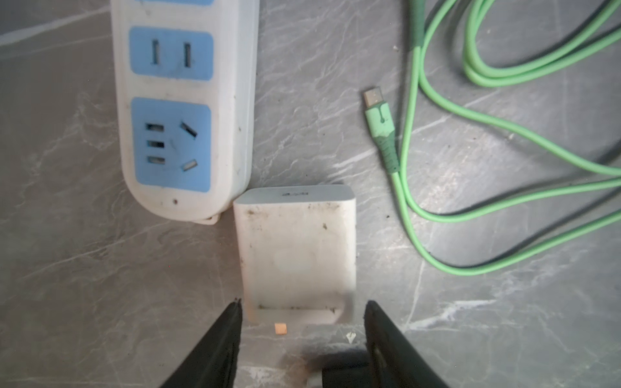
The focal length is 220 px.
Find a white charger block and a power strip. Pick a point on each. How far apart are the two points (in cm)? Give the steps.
White charger block: at (296, 224), depth ≈ 9.2 cm
Power strip: at (184, 43), depth ≈ 8.2 cm
Gap in the image plane ≈ 7.8 cm
Depth gap = 9.2 − 8.2 = 1.0 cm
Total distance = √(gap in the image plane² + depth gap²) = √(7.8² + 1.0²) = 7.9 cm
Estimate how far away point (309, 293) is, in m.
0.098
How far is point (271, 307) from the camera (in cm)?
10.1
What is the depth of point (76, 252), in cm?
14.0
